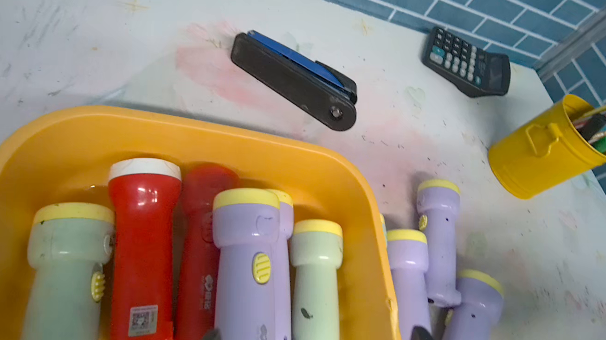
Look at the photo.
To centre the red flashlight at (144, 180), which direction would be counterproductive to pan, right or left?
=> right
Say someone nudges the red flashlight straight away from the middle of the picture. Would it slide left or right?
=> left
